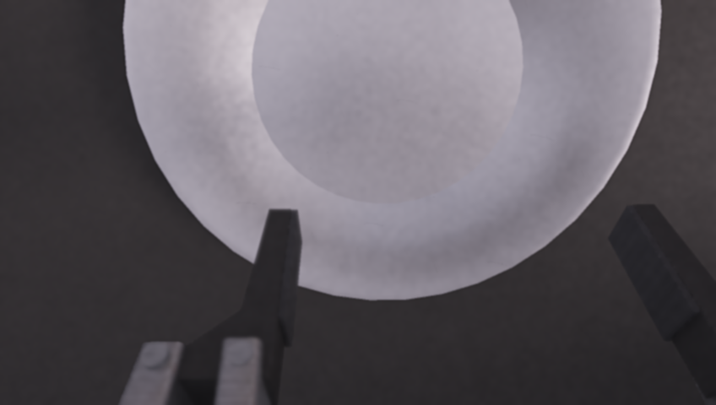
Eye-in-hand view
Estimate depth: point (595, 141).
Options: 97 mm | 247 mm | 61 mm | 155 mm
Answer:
155 mm
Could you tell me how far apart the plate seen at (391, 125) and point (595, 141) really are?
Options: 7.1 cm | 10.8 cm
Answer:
7.1 cm
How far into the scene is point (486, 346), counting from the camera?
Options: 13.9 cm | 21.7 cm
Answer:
21.7 cm
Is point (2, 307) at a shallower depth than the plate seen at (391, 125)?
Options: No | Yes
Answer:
No
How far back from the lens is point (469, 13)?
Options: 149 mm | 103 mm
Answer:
149 mm
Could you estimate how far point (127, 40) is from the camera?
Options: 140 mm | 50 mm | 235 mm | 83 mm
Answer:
140 mm
